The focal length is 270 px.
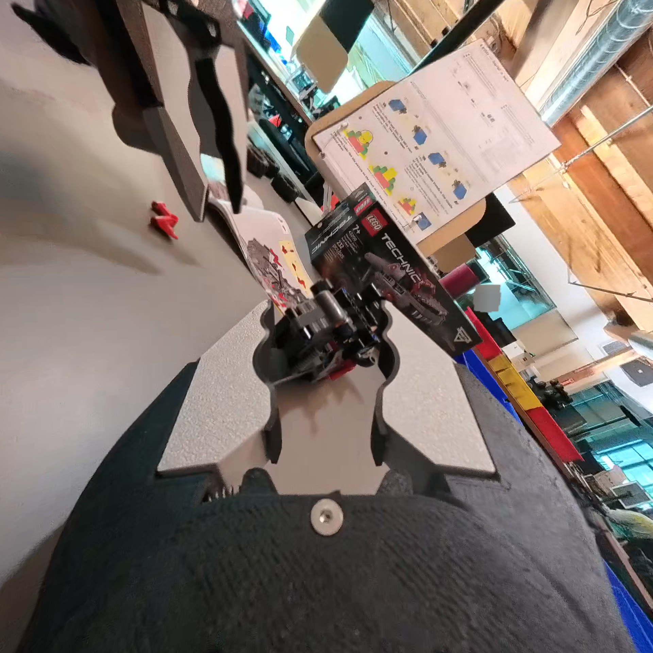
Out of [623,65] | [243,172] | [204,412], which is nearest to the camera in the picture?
[204,412]

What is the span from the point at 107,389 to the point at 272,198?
0.442 m

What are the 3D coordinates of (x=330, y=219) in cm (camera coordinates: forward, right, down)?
(47.8, 0.6, -18.7)

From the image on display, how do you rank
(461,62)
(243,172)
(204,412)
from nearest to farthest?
(204,412) → (243,172) → (461,62)

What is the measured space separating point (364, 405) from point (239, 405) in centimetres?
26.6

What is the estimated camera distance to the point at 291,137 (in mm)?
2363

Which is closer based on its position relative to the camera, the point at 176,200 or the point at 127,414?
the point at 127,414

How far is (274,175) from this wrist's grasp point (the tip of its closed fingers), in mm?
500

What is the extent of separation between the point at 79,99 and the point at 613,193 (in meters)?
6.248

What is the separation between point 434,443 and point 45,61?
40.9cm

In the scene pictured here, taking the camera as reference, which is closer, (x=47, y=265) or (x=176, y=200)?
(x=47, y=265)

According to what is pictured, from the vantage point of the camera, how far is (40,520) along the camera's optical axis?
0.098 m

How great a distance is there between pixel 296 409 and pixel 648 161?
16.441 feet

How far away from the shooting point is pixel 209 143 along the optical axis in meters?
0.210

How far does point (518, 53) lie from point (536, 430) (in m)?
4.074

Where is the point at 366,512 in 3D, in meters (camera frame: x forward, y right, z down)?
(0.050, 0.007, 0.034)

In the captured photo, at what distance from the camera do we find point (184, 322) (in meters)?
0.195

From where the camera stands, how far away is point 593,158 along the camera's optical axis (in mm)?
4090

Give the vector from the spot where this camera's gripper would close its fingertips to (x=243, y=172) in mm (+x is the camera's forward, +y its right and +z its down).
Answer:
(59, -64, -105)

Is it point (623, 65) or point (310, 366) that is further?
point (623, 65)

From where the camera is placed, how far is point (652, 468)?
4772 millimetres

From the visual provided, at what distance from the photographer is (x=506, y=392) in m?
1.718

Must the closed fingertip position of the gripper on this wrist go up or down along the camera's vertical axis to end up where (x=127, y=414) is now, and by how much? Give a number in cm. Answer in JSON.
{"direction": "down", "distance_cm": 5.8}

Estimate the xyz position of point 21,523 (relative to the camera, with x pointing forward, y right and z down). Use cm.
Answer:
(9.4, -10.5, 6.8)

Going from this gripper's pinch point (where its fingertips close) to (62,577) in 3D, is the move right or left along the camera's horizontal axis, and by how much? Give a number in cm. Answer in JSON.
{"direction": "left", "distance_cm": 4.4}

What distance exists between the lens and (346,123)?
529mm

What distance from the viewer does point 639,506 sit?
3433 millimetres
